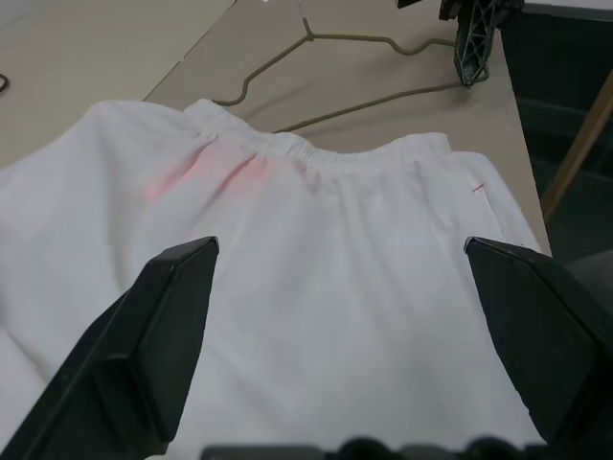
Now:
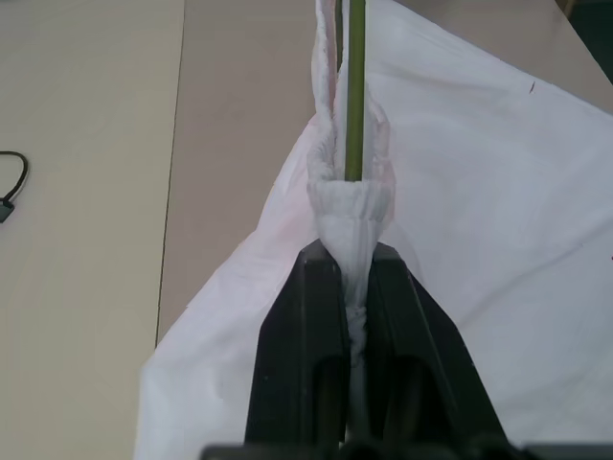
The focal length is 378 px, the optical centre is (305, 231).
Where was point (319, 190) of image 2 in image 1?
moved
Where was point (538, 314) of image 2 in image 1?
[346, 368]
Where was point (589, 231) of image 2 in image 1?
[439, 303]
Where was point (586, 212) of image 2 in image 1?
[445, 284]
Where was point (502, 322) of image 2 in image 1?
[305, 362]
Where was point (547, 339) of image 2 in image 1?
[340, 397]
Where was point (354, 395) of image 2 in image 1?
on the gripper
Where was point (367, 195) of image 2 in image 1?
moved
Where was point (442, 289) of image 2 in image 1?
[265, 309]
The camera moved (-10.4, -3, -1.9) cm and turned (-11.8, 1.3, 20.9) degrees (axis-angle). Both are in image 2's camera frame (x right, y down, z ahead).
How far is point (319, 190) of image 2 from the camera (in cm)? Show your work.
In image 1: it moved, so can't triangulate
Estimated depth ≈ 7.5 cm
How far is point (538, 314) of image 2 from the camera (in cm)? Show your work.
In image 1: (346, 368)
Lens distortion: small
With the camera's turn undone = (346, 368) rotated by (11.8, -1.3, -20.9) degrees = (366, 266)
Shift in x = 366 - 538 = -172 px
Pixels from centre = 366 - 305 = 61 px
Depth = (focal length * move right - pixels from centre * move ahead) / shift = (378 * (-10.4) - 61 * (-1.9)) / (-172) = (-3931.2 - (-115.9)) / (-172) = -3815.3 / (-172) = 22.2 cm
